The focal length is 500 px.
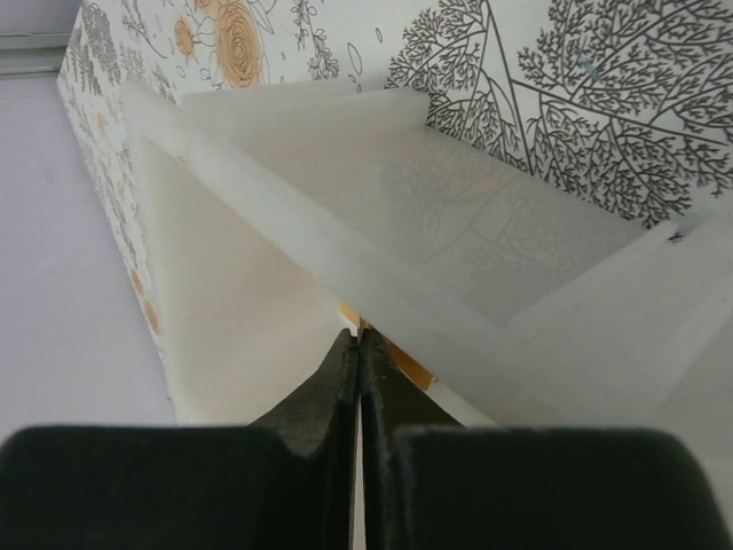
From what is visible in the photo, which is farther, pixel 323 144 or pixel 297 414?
pixel 323 144

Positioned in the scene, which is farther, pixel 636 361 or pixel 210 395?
pixel 210 395

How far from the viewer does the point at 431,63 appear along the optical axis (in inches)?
5.82

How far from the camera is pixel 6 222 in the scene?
0.464 m

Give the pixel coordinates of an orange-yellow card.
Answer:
[404, 356]

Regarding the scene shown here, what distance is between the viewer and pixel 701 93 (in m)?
0.100

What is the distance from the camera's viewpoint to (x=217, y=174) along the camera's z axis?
100 millimetres

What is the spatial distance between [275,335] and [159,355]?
402mm

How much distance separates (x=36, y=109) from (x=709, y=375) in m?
0.585

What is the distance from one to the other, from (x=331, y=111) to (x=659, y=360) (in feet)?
0.312

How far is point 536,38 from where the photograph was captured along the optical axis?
0.399 ft

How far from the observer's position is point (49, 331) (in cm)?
48.1

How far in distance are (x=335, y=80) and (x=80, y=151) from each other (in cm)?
44.6

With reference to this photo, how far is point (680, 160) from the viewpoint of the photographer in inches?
4.20

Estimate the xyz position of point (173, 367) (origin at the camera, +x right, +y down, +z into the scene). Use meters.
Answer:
(-0.069, 0.033, 0.176)

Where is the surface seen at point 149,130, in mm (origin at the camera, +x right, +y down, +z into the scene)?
(-52, -35, 118)

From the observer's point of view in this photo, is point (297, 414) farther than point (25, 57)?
No

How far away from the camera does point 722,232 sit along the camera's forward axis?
0.104 m
